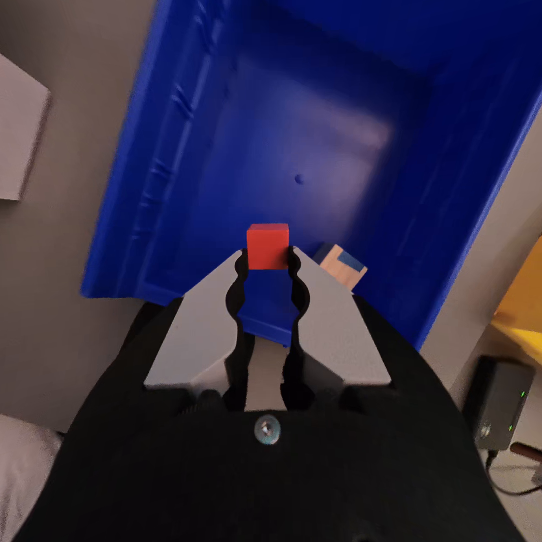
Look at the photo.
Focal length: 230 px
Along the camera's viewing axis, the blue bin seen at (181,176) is 18.5 centimetres out.
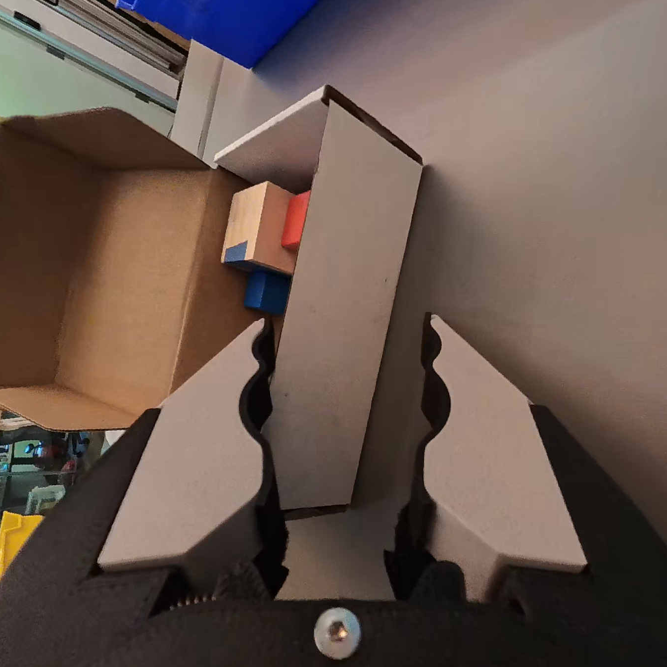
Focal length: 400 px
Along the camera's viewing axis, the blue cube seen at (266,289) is 22.2 centimetres out.
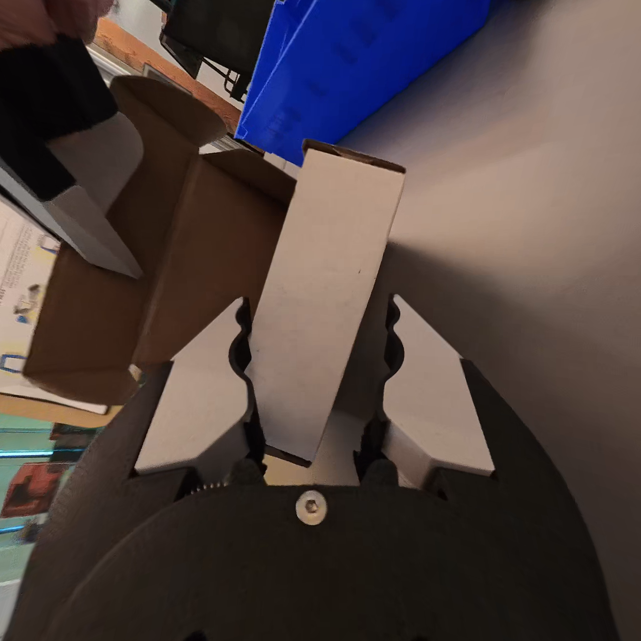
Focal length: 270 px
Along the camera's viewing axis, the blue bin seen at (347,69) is 24.2 centimetres out.
